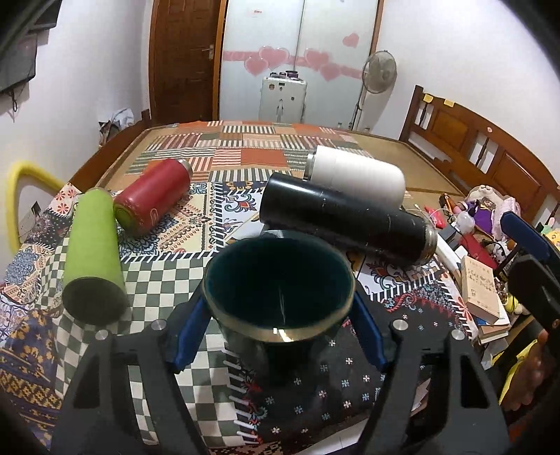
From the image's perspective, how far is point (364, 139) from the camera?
1.300m

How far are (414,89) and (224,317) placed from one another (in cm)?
193.3

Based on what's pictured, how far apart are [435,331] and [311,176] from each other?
23.8 centimetres

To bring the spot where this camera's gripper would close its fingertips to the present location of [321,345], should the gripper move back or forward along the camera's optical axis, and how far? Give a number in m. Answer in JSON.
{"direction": "back", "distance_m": 0.040}

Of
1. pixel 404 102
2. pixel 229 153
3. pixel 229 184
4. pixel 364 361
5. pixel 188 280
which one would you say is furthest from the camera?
pixel 404 102

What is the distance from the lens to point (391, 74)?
1325mm

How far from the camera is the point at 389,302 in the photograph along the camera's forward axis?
0.649ft

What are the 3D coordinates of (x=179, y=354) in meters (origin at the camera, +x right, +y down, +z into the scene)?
(-0.036, 0.046, 0.061)

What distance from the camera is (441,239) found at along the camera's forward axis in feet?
1.647

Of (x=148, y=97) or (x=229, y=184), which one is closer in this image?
(x=229, y=184)

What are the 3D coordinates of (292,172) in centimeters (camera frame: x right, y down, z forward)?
(4.3, -19.2, 76.7)

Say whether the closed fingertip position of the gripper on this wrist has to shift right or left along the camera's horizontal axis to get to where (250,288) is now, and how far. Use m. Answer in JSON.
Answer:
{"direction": "left", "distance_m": 0.019}

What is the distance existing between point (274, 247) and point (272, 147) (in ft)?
2.907

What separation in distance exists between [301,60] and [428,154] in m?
1.426

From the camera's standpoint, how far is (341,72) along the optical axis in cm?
172.3

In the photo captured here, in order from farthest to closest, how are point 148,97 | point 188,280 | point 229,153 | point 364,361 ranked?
1. point 148,97
2. point 229,153
3. point 188,280
4. point 364,361

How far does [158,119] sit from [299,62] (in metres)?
1.877

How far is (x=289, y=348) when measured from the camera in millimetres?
77

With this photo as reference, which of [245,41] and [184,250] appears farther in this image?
[245,41]

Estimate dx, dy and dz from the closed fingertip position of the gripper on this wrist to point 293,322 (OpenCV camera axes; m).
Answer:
(0.009, 0.032, 0.008)

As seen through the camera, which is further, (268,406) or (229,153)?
(229,153)

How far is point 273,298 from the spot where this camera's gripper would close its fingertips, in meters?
0.020

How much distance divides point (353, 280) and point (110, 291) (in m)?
0.179

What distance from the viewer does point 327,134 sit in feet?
3.956

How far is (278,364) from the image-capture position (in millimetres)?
94

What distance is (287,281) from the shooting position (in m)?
0.139

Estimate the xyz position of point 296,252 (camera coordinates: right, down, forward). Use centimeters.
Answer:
(1.0, 1.6, 13.0)
